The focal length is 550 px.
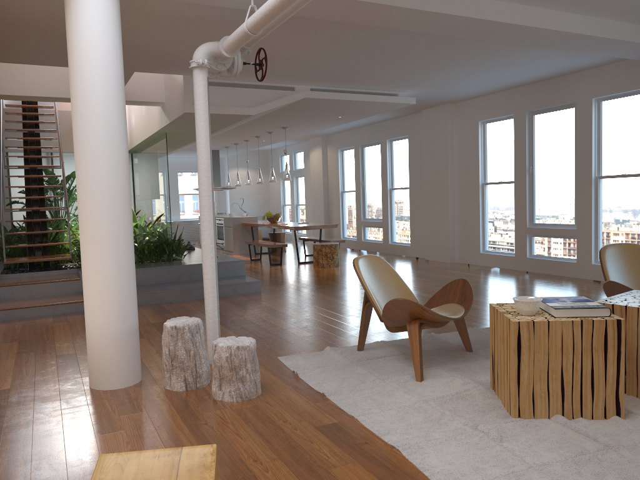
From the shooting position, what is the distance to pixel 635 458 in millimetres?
2376

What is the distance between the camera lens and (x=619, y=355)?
2.79 metres

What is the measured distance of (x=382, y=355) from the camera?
4.01 metres

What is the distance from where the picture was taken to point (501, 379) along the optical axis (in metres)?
3.05

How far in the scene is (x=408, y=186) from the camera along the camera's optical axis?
10.9 m

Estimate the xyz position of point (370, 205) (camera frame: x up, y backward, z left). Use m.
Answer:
(0.75, -12.13, -1.11)

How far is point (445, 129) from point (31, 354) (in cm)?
725

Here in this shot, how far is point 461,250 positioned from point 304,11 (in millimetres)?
6068

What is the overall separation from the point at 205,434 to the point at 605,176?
6224 mm

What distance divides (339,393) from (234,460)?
95 cm

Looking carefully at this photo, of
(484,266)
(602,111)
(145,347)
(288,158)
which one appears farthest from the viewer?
(288,158)

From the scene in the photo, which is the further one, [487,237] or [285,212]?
[285,212]

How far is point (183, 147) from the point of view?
11.4 metres

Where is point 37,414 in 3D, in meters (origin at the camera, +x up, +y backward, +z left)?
(-0.99, -3.15, 1.61)

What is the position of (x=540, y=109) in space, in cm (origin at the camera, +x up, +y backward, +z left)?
(184, -780, -311)

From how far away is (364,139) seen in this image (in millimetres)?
12061

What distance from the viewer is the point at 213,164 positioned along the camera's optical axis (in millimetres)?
14241

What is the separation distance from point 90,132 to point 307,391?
6.81ft

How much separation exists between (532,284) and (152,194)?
6459 mm

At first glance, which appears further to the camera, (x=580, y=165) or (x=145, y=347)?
(x=580, y=165)

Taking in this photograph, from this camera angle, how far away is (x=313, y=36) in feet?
17.2

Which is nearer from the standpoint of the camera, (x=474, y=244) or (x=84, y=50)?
(x=84, y=50)

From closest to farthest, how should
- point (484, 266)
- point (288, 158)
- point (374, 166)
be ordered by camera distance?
point (484, 266), point (374, 166), point (288, 158)
